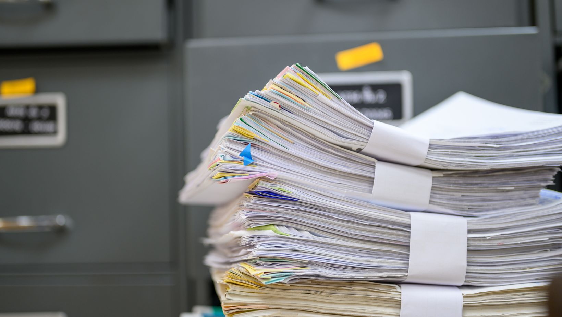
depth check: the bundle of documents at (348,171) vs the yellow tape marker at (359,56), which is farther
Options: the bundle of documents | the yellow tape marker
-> the yellow tape marker
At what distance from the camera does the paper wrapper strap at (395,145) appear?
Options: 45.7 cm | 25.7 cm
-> 45.7 cm
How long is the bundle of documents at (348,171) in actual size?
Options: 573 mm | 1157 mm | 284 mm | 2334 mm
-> 284 mm
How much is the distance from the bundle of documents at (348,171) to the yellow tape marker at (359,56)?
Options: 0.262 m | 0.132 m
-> 0.262 m
